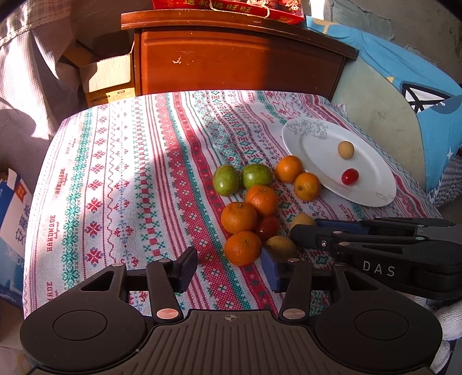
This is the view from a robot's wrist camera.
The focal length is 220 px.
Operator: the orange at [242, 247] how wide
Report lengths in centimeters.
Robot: about 3.1 cm
